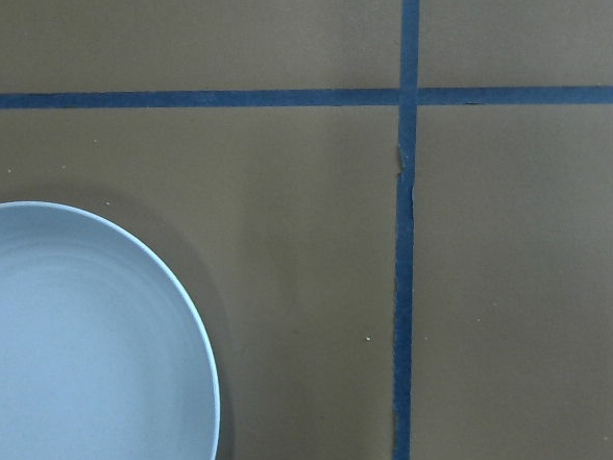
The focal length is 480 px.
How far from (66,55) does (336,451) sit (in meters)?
0.295

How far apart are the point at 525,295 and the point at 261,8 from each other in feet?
0.750

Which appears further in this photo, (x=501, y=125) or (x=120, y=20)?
(x=120, y=20)

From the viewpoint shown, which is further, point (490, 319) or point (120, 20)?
point (120, 20)

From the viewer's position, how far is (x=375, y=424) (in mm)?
276

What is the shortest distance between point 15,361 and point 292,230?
7.51 inches

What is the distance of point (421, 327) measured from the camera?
274 millimetres

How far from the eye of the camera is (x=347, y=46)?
28.5 cm

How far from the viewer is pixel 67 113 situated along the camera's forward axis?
308mm

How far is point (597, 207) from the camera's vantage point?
0.862 feet

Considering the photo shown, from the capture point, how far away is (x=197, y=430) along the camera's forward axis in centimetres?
27.3

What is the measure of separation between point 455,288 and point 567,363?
73 millimetres

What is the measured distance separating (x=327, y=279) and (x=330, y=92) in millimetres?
110

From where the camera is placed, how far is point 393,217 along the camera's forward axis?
27.8 cm

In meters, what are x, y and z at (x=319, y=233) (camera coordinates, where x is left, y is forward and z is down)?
(-0.008, 0.284, 0.002)

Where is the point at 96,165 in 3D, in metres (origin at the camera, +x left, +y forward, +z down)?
(0.131, 0.304, -0.040)

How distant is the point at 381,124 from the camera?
280 millimetres

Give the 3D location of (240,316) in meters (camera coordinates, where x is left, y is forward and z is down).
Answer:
(0.039, 0.289, 0.052)

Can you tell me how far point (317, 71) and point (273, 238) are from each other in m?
0.103

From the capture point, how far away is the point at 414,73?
0.914 ft

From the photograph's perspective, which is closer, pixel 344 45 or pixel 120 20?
pixel 344 45
